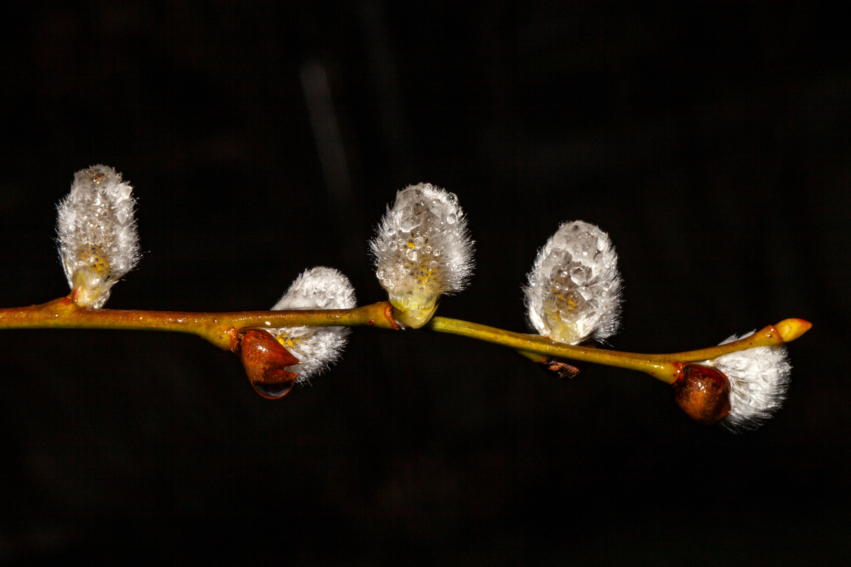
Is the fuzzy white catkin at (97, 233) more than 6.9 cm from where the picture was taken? Yep.
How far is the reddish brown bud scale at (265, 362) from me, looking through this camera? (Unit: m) 0.089 m.
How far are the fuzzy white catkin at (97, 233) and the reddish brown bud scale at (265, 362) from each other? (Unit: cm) 3.3 cm.
